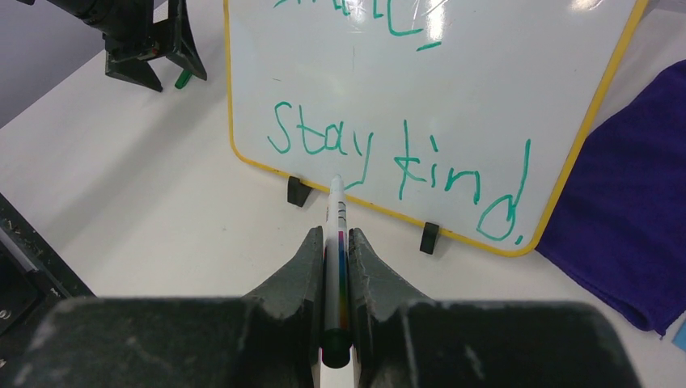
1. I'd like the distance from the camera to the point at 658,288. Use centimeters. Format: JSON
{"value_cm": 28.6}
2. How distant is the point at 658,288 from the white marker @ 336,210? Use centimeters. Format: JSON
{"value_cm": 29.9}
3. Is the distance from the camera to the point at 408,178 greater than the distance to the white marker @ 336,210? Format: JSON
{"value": true}
